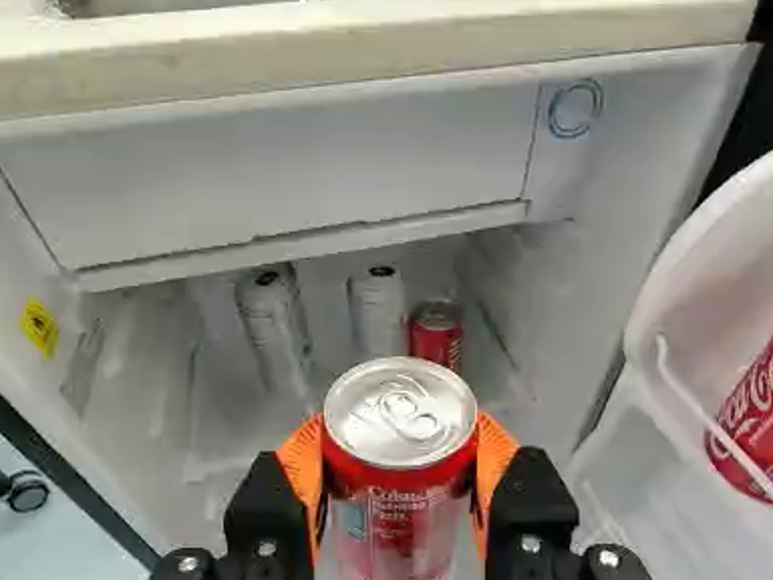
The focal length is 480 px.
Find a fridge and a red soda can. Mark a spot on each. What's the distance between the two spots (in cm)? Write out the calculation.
Fridge: at (588, 150), depth ~ 29.0 cm
Red soda can: at (435, 327), depth ~ 47.2 cm
Gap in the image plane ~ 12.6 cm
Depth gap = 47.2 - 29.0 = 18.2 cm
Straight-line distance = sqrt(gap in the image plane**2 + depth gap**2) = sqrt(12.6**2 + 18.2**2) = 22.1 cm
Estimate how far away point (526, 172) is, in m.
0.299
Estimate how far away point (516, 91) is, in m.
0.244
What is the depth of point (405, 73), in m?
0.203
